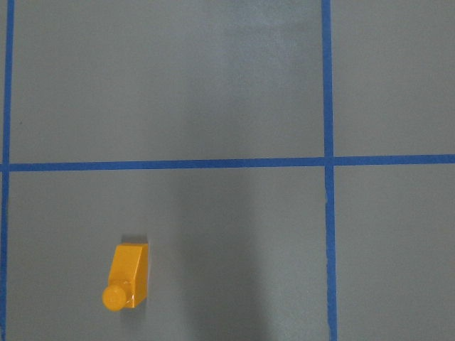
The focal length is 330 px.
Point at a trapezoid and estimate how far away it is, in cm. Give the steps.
Position in the image: (128, 277)
Edges: (124, 307), (126, 242)
Apparent size = sqrt((126 - 124)**2 + (307 - 242)**2) = 65 px
Physical size ~ 7.2 cm
Distance = focal length * physical size / apparent size = 330 * 7.2 / 65 = 36.6 cm
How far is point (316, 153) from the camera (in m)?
0.373
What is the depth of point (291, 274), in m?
0.372
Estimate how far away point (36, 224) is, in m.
0.412
